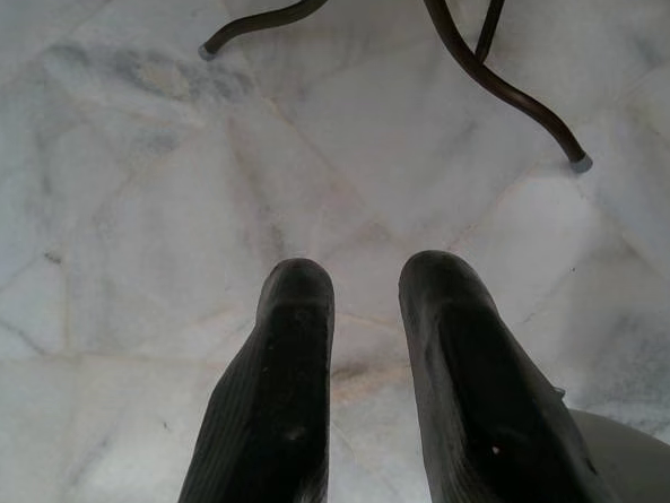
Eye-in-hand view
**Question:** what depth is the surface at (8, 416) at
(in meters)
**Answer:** 0.69

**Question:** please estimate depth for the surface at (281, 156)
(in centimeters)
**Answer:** 74

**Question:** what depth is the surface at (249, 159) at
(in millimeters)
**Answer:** 741

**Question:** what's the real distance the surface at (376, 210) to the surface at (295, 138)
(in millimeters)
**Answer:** 181

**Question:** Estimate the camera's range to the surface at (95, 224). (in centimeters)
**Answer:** 74

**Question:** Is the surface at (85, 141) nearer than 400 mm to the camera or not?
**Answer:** no

